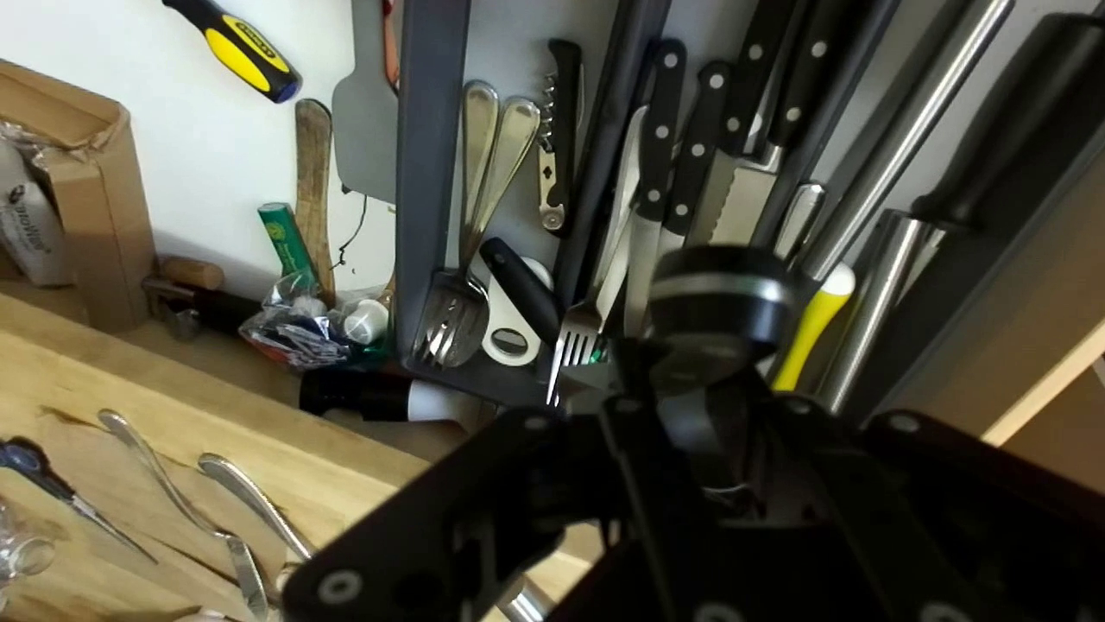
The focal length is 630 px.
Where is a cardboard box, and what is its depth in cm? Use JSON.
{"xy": [74, 117], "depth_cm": 47.1}
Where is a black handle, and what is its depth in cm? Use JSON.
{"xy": [531, 296], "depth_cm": 44.5}
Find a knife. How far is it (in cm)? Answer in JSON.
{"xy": [669, 59], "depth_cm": 34.4}
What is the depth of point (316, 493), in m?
0.370
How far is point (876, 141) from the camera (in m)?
0.340
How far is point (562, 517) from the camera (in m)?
0.122
